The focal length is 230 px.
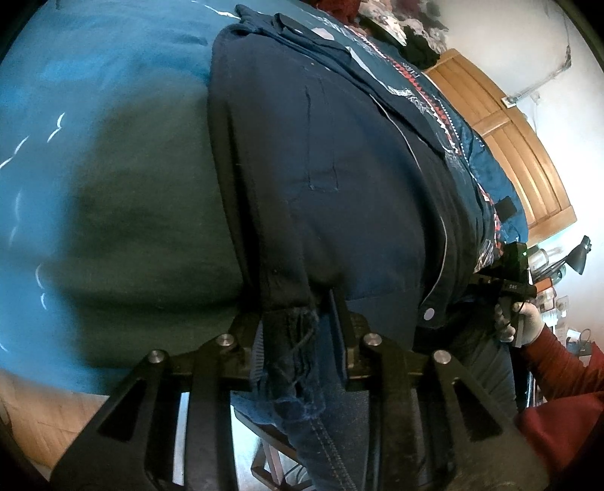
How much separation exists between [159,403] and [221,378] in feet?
0.076

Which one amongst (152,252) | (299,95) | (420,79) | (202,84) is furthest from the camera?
(420,79)

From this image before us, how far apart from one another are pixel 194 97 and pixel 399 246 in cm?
15.8

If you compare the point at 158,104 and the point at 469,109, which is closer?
the point at 158,104

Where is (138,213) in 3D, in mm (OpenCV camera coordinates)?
(-64, -11, 77)

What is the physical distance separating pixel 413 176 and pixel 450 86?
1496mm

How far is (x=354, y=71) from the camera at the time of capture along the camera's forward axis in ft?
0.873

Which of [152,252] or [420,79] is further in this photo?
[420,79]

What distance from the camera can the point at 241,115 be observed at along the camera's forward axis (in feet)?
0.361

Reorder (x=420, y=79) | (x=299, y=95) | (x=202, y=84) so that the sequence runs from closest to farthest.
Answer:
1. (x=202, y=84)
2. (x=299, y=95)
3. (x=420, y=79)

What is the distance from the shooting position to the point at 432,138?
38.3cm

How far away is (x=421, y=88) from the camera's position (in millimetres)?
738

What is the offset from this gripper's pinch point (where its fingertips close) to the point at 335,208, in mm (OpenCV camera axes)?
(23, -54, 4)

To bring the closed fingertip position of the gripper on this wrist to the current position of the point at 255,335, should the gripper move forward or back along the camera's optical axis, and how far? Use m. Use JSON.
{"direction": "back", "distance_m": 0.047}

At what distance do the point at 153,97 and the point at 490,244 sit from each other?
0.590 meters

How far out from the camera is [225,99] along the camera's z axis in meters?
0.105

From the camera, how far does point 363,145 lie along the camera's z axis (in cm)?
16.6

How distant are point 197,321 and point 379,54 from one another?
3.701 feet

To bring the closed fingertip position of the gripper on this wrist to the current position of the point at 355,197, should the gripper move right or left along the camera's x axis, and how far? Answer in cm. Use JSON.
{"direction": "right", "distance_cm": 3.7}

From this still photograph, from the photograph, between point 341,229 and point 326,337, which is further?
point 341,229

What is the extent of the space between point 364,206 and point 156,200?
0.393ft

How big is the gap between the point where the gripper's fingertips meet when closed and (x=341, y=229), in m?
0.049

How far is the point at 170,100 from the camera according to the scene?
3.47 inches

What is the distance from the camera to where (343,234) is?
0.434ft

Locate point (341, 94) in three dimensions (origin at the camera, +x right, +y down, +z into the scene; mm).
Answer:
(39, -129, 173)

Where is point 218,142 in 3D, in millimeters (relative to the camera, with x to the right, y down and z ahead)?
(-38, -47, 101)

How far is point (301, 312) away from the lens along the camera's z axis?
0.101 meters
